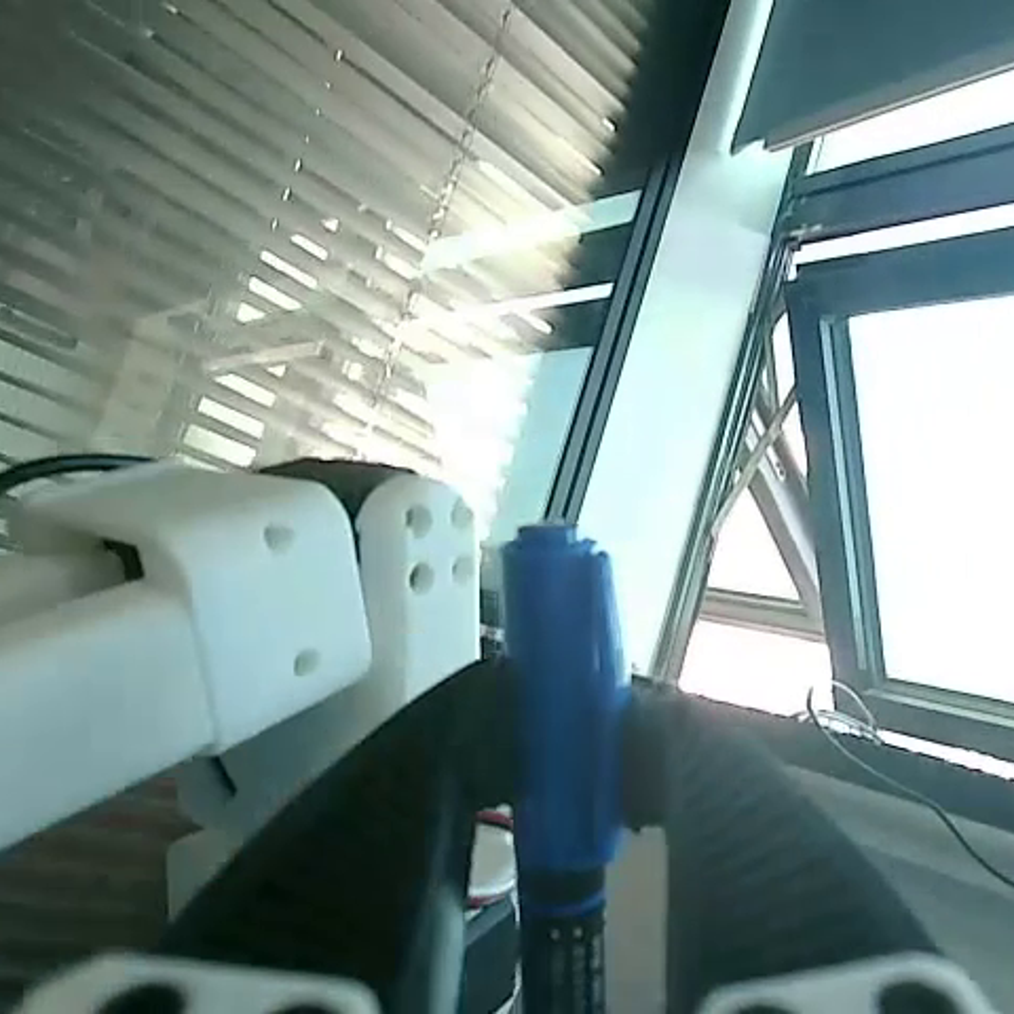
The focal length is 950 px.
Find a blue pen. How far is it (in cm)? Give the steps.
Location: (560, 700)
Opposite edges: (517, 771), (621, 766)
Apparent size = √((621 − 517)² + (771 − 766)²) = 104 px
True size ≈ 1.3 cm
Distance = focal length × true size / apparent size = 950 × 1.3 / 104 = 11.9 cm
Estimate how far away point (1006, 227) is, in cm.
77.3
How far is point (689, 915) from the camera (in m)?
0.085
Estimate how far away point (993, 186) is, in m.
0.752
